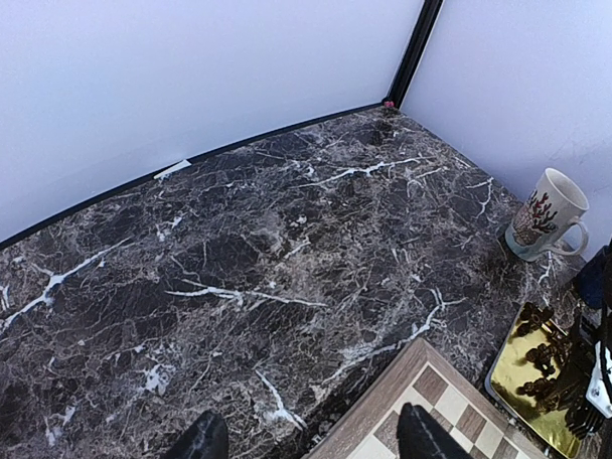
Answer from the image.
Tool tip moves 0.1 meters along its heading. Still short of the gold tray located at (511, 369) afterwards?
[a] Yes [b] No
a
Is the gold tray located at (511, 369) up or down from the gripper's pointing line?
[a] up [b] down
b
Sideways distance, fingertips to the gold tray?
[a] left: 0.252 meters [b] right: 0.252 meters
b
